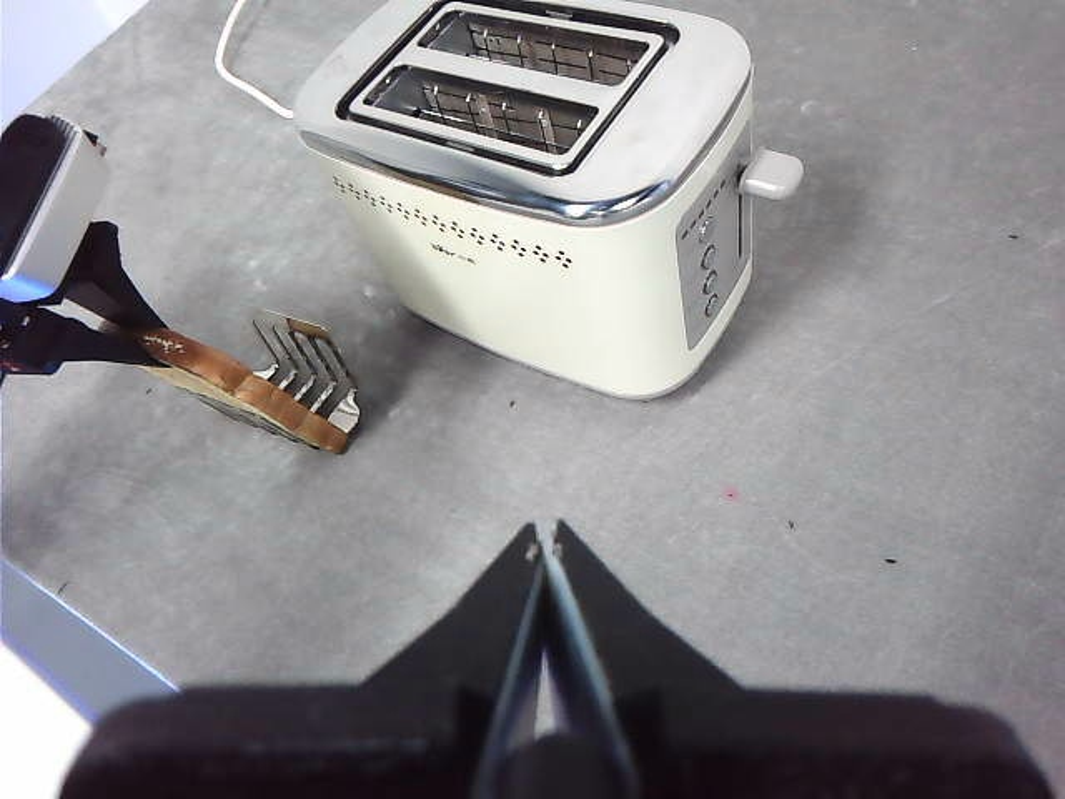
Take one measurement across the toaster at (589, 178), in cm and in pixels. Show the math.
Real size ≈ 28.2 cm
Opposite edges: (331, 51), (752, 259)
Size in pixels = √((752 - 331)² + (259 - 51)²) = 470 px
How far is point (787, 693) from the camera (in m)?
0.058
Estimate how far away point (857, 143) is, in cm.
56.0
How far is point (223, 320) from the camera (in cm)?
61.0
